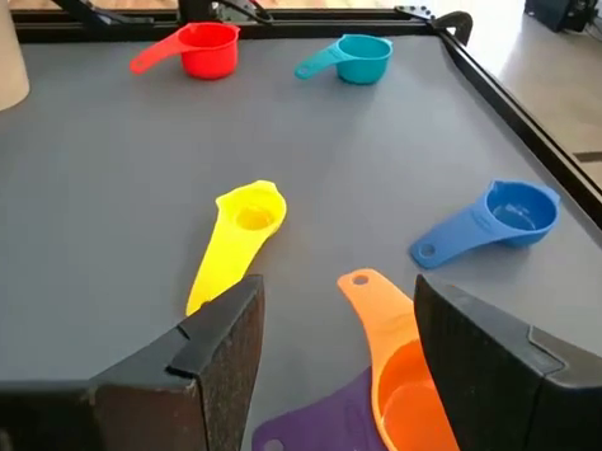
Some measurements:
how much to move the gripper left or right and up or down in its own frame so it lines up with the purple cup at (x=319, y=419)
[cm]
1 cm left, 10 cm down
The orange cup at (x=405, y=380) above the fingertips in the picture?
no
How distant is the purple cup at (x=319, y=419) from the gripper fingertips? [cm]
12 cm
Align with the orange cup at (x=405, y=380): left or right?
right
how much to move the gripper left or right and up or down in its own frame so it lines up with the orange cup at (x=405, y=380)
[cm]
4 cm right, 11 cm down
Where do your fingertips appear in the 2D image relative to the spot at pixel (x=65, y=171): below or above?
below
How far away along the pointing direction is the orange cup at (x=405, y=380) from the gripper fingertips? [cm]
10 cm
